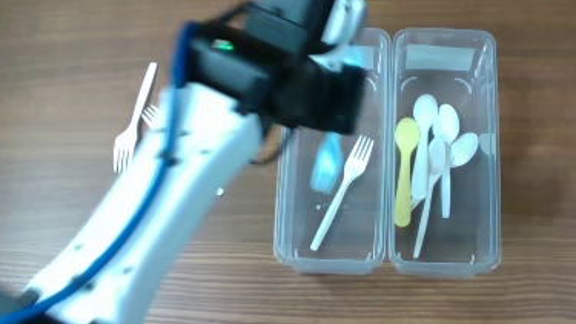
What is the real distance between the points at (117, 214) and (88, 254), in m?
0.030
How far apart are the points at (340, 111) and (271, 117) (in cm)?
14.7
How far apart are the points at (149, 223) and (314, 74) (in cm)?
22.7
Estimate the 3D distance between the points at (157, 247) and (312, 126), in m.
0.256
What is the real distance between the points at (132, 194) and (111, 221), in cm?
2.2
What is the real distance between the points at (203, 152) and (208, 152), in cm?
0.3
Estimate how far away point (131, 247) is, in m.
0.430
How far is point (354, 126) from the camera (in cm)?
65.6
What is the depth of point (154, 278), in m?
0.453
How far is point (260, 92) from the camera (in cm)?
47.4
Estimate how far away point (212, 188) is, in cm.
48.4
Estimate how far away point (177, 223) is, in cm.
45.3
